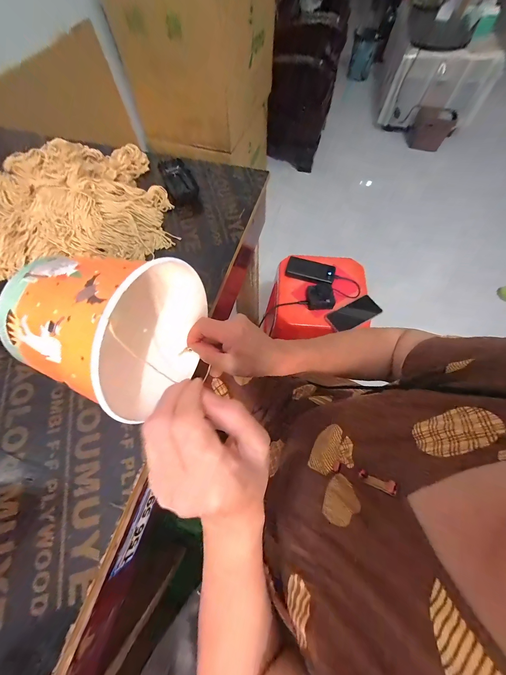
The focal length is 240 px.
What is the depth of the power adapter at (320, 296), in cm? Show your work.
Edge pixels: (305, 296), (334, 296)
Actual span across the line of sight ~ 9.2 cm
Span in pixels = 334 - 305 = 29 px
Distance = focal length * actual span / span in pixels = 240 * 9.2 / 29 = 76.1 cm
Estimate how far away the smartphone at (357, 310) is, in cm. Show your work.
Edge pixels: (331, 326), (375, 303)
Actual span across the line of sight ~ 15.7 cm
Span in pixels = sqrt((375 - 331)**2 + (326 - 303)**2) = 50 px
Distance = focal length * actual span / span in pixels = 240 * 15.7 / 50 = 75.4 cm
